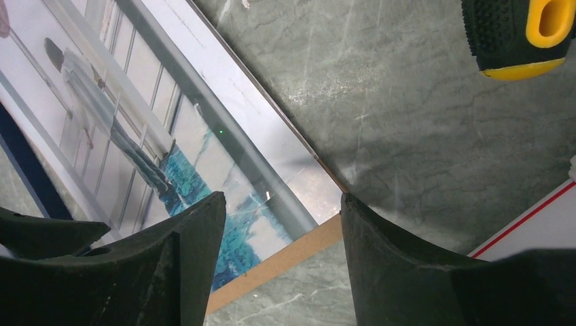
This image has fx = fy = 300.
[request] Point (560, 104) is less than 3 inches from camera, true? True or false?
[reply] false
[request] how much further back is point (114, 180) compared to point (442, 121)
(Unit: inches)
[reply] 6.2 inches
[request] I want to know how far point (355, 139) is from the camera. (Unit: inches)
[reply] 5.7 inches
